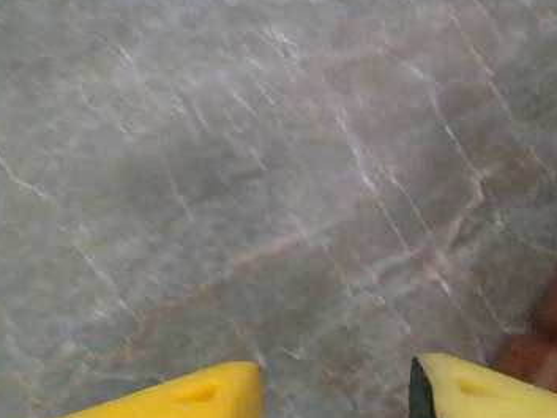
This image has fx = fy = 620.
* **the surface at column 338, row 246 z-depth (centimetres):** 13.1
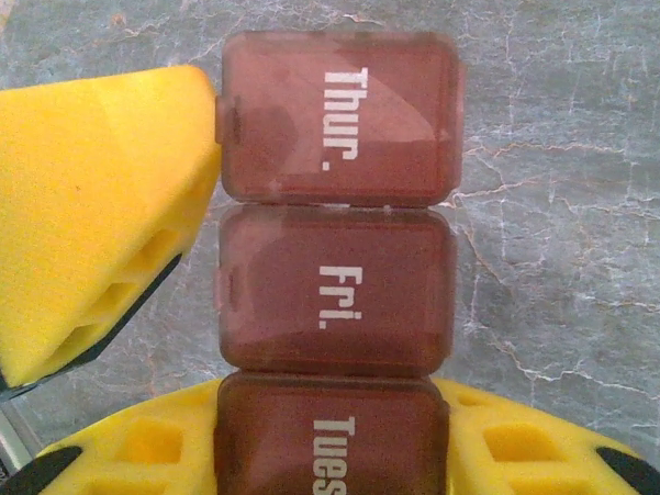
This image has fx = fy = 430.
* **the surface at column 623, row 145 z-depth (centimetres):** 14.3
